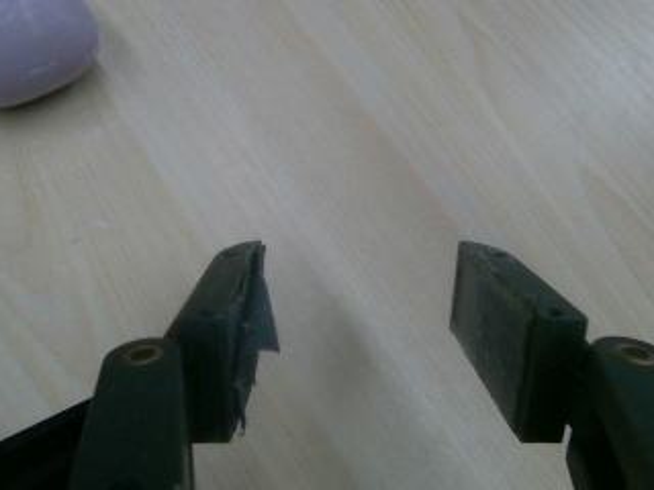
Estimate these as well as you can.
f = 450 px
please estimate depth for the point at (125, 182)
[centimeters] About 14.8 centimeters from the camera.
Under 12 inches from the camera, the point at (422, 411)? Yep.
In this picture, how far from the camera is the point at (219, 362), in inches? Around 2.7 inches.
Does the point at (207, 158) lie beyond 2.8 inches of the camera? Yep.
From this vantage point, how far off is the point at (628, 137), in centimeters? The point at (628, 137) sits about 19.4 centimeters away.
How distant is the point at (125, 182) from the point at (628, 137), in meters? Estimated: 0.206 meters.
